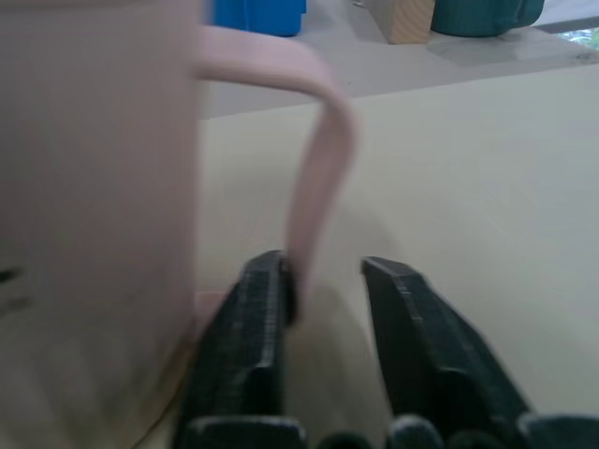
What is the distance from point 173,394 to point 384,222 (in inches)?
3.80

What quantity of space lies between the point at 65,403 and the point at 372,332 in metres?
0.066

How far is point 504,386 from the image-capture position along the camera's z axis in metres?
0.062

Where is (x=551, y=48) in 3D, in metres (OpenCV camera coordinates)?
(0.236, -0.163, 0.335)

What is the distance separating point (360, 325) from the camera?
0.111 meters

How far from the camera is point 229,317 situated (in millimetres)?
66

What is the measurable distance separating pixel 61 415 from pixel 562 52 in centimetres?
42.5

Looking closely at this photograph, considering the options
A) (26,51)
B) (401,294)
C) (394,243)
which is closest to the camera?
(26,51)

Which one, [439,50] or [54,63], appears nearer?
[54,63]

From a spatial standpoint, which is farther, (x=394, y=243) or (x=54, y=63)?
(x=394, y=243)

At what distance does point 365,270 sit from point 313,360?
0.032 m

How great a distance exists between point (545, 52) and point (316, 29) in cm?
21.4

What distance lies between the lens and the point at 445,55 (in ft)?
1.055

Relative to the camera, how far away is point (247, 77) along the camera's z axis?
0.207 ft

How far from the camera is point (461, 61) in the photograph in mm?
311

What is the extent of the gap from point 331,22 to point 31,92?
0.409 meters

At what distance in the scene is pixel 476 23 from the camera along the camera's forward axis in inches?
13.62

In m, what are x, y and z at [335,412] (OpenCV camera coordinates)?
(0.010, 0.048, 0.093)

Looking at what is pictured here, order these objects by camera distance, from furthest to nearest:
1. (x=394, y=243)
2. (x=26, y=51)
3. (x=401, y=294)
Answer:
(x=394, y=243)
(x=401, y=294)
(x=26, y=51)

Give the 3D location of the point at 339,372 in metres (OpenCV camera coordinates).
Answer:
(0.012, 0.041, 0.101)

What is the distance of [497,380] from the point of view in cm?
6.2

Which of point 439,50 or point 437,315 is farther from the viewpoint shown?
point 439,50

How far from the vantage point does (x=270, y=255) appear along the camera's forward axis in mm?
87
